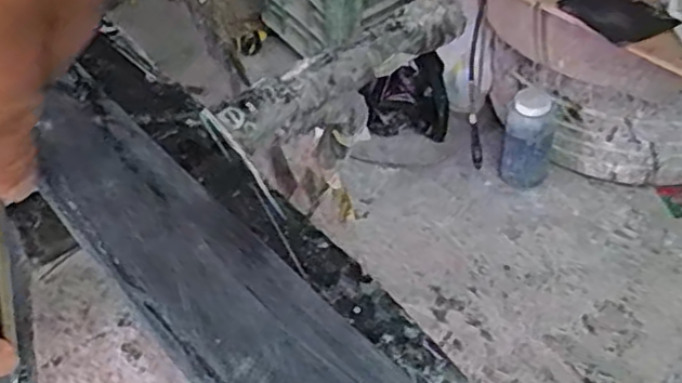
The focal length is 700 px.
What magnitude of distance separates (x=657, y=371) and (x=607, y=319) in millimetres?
109

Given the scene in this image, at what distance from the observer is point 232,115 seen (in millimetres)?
355

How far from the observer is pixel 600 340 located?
1.104 metres

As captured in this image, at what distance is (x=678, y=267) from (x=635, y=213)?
0.133 meters

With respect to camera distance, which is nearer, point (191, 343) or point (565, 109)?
point (191, 343)

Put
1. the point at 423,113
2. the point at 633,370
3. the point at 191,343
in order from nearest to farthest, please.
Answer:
the point at 191,343
the point at 633,370
the point at 423,113

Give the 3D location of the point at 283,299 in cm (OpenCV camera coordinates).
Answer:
(-1.9, 3.5, 22.7)

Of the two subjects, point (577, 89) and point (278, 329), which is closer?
point (278, 329)

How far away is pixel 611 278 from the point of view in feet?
3.908

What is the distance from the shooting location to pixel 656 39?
37.50 inches

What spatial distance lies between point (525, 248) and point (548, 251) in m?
0.040

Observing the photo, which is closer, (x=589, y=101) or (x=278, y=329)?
(x=278, y=329)

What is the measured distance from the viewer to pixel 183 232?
0.242 m

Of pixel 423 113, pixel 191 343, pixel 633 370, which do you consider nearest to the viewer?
pixel 191 343

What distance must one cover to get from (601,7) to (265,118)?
0.819 metres

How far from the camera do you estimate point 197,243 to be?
23.9 cm

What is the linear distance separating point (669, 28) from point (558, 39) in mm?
245

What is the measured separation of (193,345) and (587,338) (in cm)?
101.7

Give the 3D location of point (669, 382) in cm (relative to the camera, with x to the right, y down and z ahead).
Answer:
(49.1, 28.5, 104.3)

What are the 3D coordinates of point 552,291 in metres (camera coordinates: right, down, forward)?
(0.360, 0.170, 1.189)

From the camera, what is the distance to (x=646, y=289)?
1167 mm

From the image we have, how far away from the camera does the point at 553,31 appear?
1187mm

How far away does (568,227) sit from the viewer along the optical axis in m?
1.291
